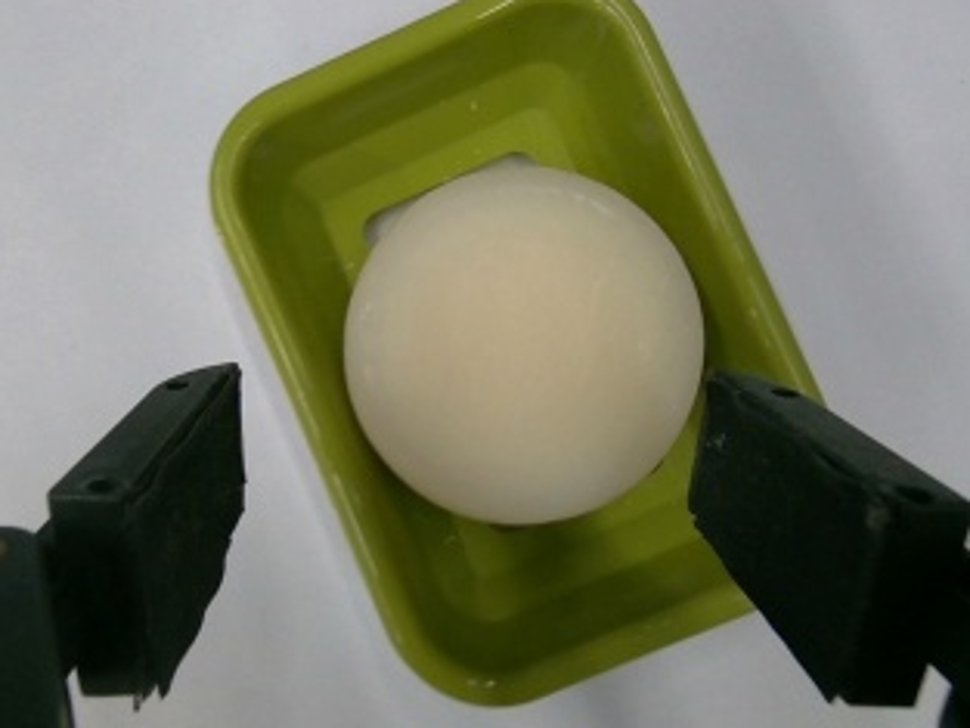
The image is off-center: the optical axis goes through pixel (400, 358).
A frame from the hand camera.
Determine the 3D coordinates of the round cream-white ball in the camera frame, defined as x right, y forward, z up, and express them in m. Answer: (0.022, 0.116, 0.002)
